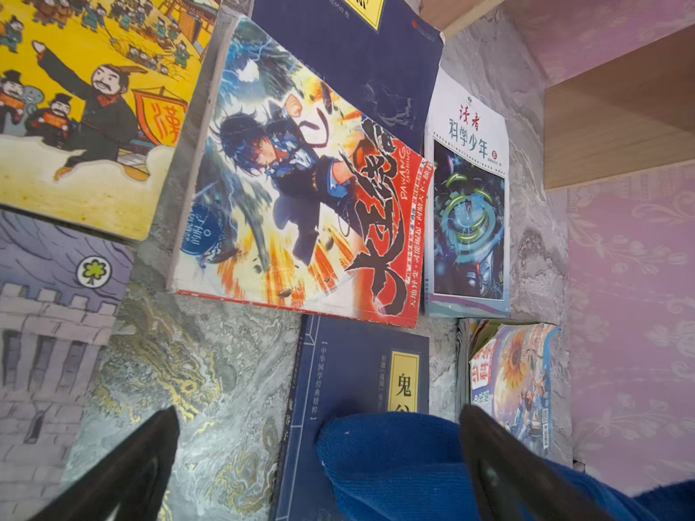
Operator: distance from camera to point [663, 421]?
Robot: about 56.5 cm
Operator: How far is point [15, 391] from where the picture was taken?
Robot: about 10.3 cm
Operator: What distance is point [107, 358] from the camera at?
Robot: about 13.1 cm
